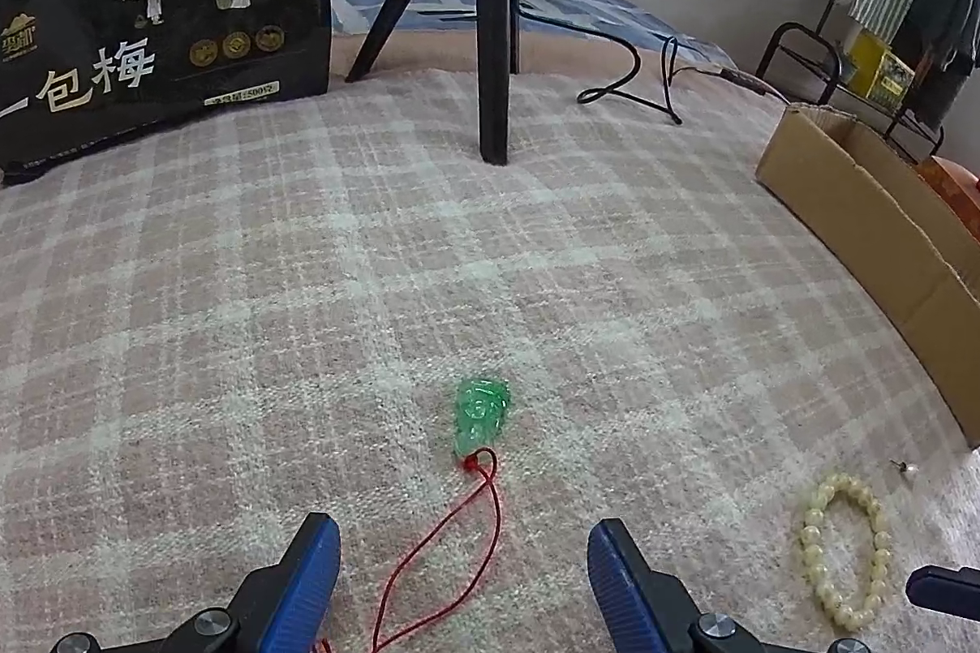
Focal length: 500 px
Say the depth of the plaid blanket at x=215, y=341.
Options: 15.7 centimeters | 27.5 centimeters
15.7 centimeters
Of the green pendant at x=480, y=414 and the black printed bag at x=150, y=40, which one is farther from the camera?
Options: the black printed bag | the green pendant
the black printed bag
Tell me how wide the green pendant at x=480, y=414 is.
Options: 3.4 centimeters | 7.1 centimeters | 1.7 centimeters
1.7 centimeters
